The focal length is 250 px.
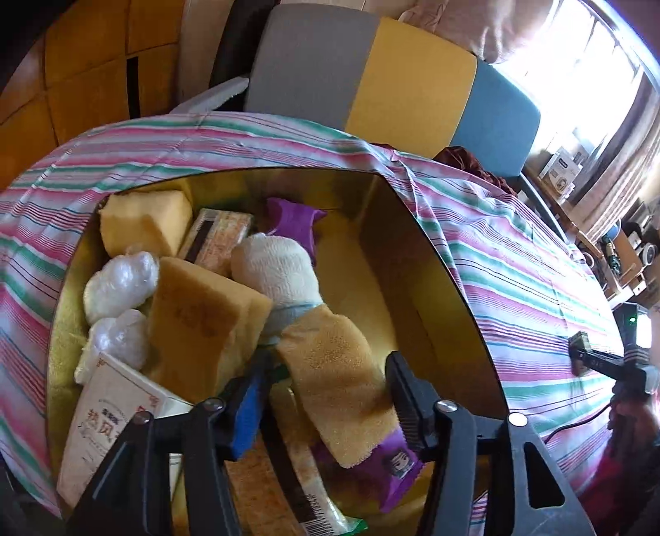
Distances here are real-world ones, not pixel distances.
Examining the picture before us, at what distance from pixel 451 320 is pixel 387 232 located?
0.344 ft

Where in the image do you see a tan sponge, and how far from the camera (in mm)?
(202, 313), 116 mm

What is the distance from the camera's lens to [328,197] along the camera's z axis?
0.242 metres

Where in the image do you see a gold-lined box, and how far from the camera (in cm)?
[417, 231], 19.6 cm

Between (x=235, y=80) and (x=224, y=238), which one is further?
(x=235, y=80)

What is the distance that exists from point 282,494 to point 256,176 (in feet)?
0.761

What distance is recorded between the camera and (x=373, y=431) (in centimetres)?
9.7

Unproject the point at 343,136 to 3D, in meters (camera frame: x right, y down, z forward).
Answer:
(0.026, -0.251, 0.364)

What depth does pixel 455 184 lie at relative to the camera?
0.367m

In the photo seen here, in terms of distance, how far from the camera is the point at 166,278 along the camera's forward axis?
0.412ft

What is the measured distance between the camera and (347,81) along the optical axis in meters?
0.630

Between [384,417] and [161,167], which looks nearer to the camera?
[384,417]

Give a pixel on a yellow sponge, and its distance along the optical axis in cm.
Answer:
(144, 223), 15.0 cm

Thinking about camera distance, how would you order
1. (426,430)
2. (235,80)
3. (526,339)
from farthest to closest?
(235,80), (526,339), (426,430)

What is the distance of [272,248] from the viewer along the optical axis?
162mm

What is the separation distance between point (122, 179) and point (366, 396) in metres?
0.369

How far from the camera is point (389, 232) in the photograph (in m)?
0.231

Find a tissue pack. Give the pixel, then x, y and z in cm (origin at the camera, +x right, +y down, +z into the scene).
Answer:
(223,239), at (-8.3, -3.9, 18.7)

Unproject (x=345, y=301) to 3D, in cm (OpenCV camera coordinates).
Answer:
(1.4, 1.0, 20.5)

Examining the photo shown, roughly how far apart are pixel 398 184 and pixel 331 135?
158mm

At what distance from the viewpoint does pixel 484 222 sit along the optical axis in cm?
33.2

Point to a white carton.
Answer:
(111, 417)
